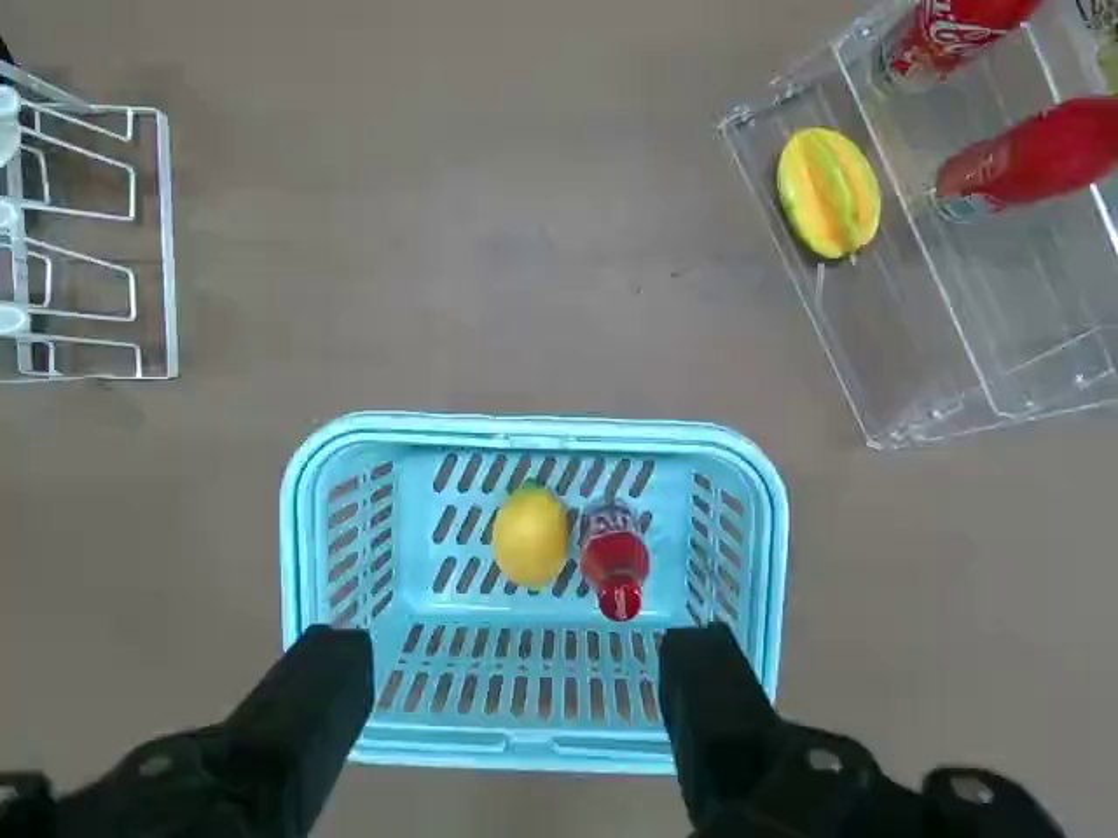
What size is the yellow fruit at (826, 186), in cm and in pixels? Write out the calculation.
True size ~ 10.2 cm
Opposite edges: (798, 131), (857, 248)
Size in the image = sqrt((857 - 798)**2 + (248 - 131)**2) = 131 px
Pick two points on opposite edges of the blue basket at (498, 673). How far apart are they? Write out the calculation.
True size ~ 31.9 cm
Opposite edges: (284, 585), (781, 601)
Size in the image = sqrt((781 - 284)**2 + (601 - 585)**2) = 497 px
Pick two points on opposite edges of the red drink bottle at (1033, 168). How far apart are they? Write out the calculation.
True size ~ 4.6 cm
Opposite edges: (1016, 127), (1046, 197)
Size in the image = sqrt((1046 - 1016)**2 + (197 - 127)**2) = 76 px
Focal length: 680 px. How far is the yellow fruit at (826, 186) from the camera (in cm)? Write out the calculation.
Distance from the camera = focal length * true size / size in the image = 680 * 10.2 / 131 = 52.9 cm
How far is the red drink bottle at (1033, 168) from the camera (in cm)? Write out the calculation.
Distance from the camera = focal length * true size / size in the image = 680 * 4.6 / 76 = 41.2 cm
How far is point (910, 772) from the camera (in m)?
0.633
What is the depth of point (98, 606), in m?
0.620
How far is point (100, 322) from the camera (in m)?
0.589
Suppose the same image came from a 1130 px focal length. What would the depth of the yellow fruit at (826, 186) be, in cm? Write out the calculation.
Distance from the camera = focal length * true size / size in the image = 1130 * 10.2 / 131 = 88.0 cm
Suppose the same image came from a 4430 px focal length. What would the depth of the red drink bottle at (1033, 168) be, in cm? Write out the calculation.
Distance from the camera = focal length * true size / size in the image = 4430 * 4.6 / 76 = 268.1 cm
